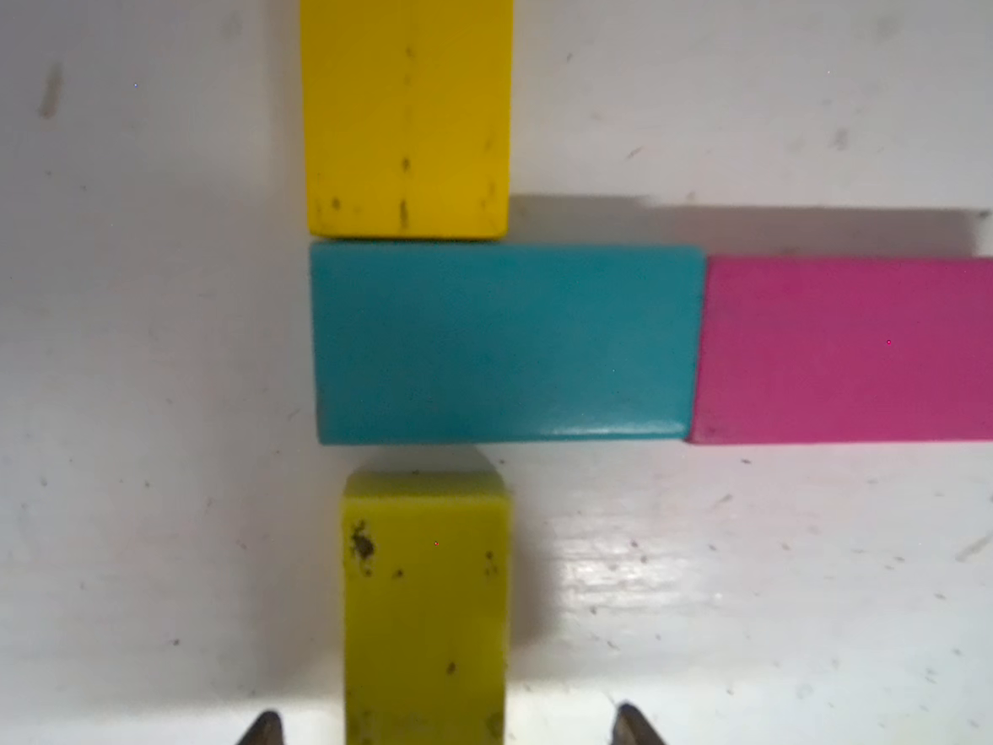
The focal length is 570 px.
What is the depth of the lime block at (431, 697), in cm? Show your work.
Physical size ≈ 2.7 cm
Edges: (344, 697), (505, 697)
Size in pixels = 505 − 344 = 161 px
Distance = focal length × physical size / size in pixels = 570 × 2.7 / 161 = 9.6 cm
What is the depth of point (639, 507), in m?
0.108
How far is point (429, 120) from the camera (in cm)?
8.0
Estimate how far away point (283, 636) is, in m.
0.110
